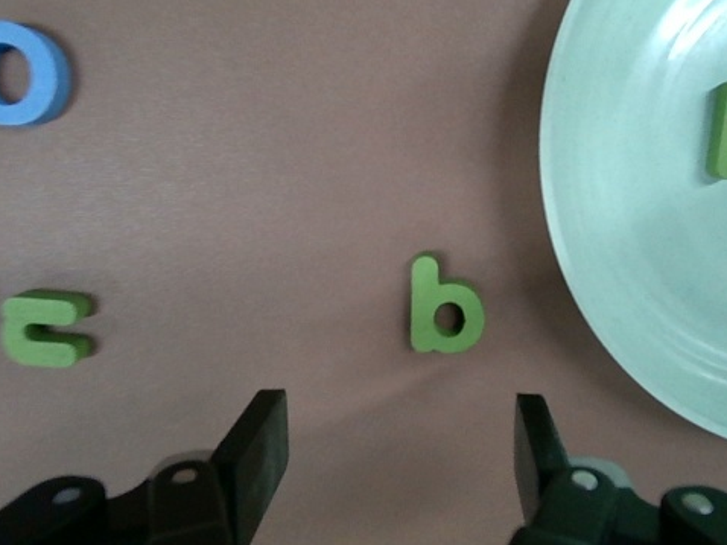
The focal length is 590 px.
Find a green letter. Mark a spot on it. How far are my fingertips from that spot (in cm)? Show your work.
Where the fingertips would meet: pixel (399, 436), depth ≈ 16.4 cm
Green letter: pixel (31, 344), depth ≈ 19.3 cm
Ahead = object depth - fingertip depth = 19.3 - 16.4 = 2.9 cm
Right of the fingertips ≈ -12.4 cm
Down from the fingertips ≈ -1.9 cm
Distance = √(ahead² + right² + down²) = √(2.9² + (-12.4)² + (-1.9)²) = 12.9 cm
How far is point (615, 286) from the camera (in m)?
0.189
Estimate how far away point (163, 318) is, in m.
0.201
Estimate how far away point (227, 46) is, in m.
0.189
